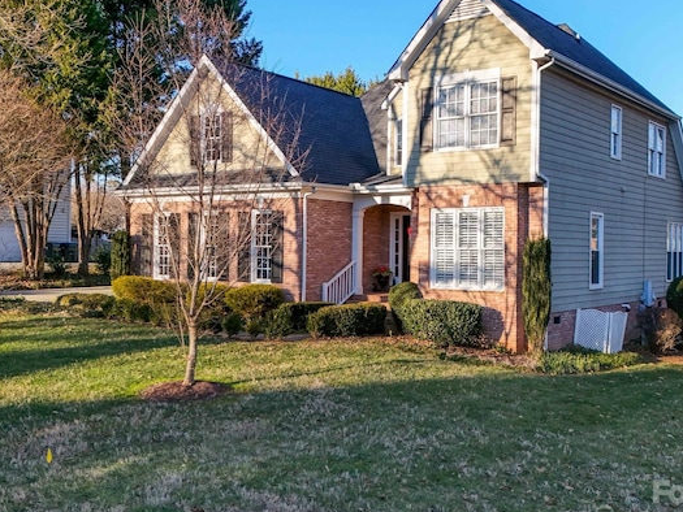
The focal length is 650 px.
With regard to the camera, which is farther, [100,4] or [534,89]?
[100,4]

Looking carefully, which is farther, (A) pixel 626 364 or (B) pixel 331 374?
(A) pixel 626 364

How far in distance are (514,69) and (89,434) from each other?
34.7ft

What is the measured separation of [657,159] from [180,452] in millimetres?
16649

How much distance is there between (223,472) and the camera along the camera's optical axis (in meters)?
6.06

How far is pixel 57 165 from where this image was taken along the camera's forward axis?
2205 cm

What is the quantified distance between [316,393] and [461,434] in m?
2.44

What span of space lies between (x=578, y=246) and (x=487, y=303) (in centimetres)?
269

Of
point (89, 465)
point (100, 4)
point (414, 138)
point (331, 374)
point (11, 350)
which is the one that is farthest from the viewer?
point (100, 4)

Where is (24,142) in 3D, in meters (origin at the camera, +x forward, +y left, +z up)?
(18.11, 8.65, 3.11)

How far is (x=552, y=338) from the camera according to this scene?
13.7m

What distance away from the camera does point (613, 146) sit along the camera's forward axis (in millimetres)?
16065

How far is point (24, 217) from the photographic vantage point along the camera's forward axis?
108 ft

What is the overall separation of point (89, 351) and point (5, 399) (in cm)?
365

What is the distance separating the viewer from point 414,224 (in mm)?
15224

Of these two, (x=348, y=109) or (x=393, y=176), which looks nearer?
(x=393, y=176)

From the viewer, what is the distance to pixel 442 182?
14.5m

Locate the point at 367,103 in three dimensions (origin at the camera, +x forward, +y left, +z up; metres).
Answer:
(22.79, -0.92, 5.38)

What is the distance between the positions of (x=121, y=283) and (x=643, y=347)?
1429 centimetres

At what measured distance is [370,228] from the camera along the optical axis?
18392mm

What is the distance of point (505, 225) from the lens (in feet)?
44.6

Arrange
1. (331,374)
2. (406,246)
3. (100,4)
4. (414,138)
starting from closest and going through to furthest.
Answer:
(331,374) < (414,138) < (406,246) < (100,4)

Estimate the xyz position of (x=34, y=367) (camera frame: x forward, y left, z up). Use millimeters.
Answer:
(11050, 5076, -1839)
